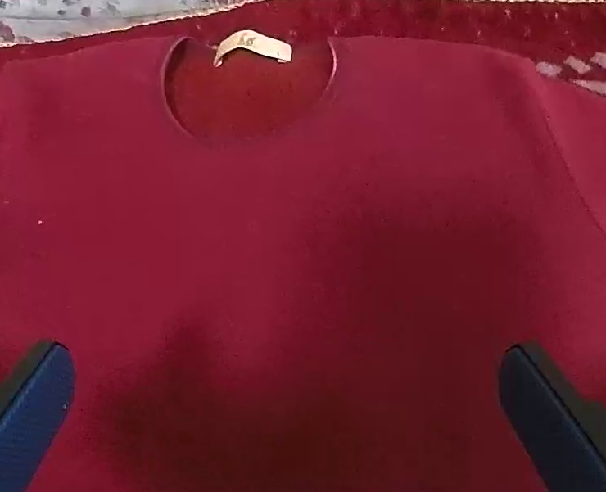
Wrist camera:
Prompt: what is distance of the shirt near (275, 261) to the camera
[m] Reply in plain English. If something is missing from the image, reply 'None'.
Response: By my estimate, the shirt near (275, 261) is 0.186 meters from the camera.

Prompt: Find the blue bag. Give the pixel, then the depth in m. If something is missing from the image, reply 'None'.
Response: None

